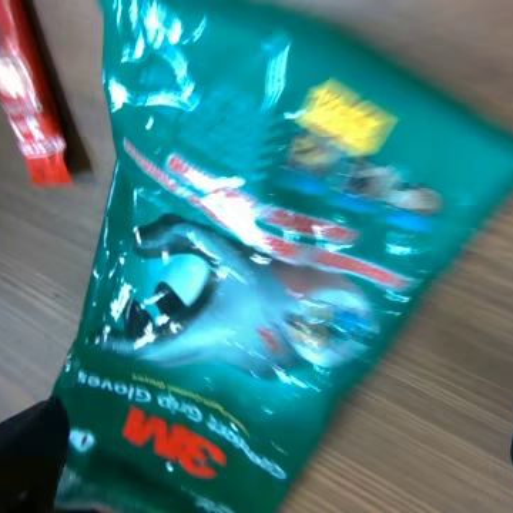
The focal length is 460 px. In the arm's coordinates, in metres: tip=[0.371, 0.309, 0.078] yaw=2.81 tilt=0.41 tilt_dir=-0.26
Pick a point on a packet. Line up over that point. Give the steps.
Packet: at (315, 178)
Spot straight below the gripper: (380, 267)
Error right in the picture ≈ -0.021 m
Error up in the picture ≈ 0.032 m
Picture right, in the arm's axes = (cos(yaw), sin(yaw)) = (cos(2.81), sin(2.81)) = (-0.946, 0.326)
Picture up, in the arm's axes = (-sin(yaw), cos(yaw)) = (-0.326, -0.946)
Move = error right * picture right + error up * picture up = -0.021 * (-0.946, 0.326) + 0.032 * (-0.326, -0.946) = (0.009, -0.037) m
Target = tip + move = (0.371, 0.309) + (0.009, -0.037) = (0.380, 0.272) m
Length of the move = sqrt(0.009^2 + (-0.037)^2) = 0.038 m
Lined up before moving (within 0.02 m)? 0.038 >= 0.02, so no
